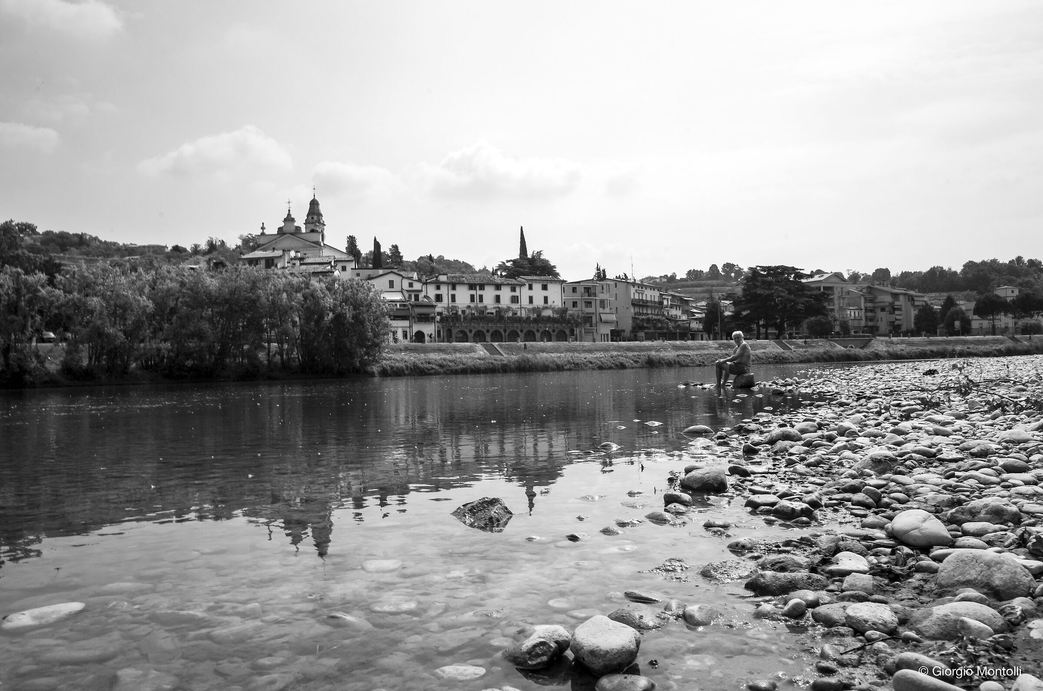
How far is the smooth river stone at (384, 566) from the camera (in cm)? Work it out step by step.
Opposite edges: (361, 566), (401, 565)
Real size ≈ 9.6 cm
Size in pixels = sqrt((401 - 361)^2 + (566 - 565)^2) = 40 px
Focal length ≈ 810 px
Depth = focal length * real size / size in pixels = 810 * 9.6 / 40 = 194.4 cm
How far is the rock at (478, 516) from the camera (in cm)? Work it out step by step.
Opposite edges: (456, 508), (507, 523)
Real size ≈ 16.0 cm
Size in pixels = sqrt((507 - 456)^2 + (523 - 508)^2) = 53 px
Depth = focal length * real size / size in pixels = 810 * 16.0 / 53 = 244.5 cm
